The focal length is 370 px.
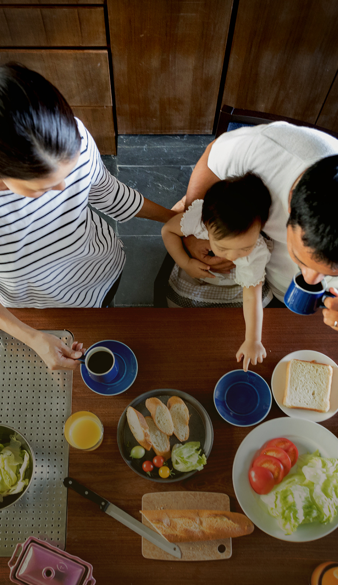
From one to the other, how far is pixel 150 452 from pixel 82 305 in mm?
652

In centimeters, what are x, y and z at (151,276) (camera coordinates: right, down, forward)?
(-11, -10, 232)

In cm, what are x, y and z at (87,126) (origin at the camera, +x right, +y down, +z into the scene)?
(-57, -116, 259)

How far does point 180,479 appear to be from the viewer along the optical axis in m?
1.00

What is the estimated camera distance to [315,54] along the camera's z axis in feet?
7.30

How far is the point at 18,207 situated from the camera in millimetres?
1026

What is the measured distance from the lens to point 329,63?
227 cm

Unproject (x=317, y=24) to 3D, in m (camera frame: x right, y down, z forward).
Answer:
(0.83, -1.50, 2.08)

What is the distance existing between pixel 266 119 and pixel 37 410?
1236 millimetres

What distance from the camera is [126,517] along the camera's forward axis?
37.7 inches

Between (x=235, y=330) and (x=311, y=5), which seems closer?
(x=235, y=330)

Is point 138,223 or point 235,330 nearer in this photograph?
point 235,330

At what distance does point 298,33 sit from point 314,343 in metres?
1.91

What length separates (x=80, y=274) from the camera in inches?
53.5

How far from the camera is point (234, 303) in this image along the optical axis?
5.03ft

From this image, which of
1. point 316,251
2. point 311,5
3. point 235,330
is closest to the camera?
point 316,251

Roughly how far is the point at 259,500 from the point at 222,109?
1308 millimetres

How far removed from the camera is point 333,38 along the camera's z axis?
2.14 metres

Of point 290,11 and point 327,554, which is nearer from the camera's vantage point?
point 327,554

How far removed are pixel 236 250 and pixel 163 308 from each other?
304mm

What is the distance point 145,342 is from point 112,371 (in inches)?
6.1

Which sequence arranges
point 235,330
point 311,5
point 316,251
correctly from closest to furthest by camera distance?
point 316,251 → point 235,330 → point 311,5

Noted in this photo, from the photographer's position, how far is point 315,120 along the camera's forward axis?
261 cm
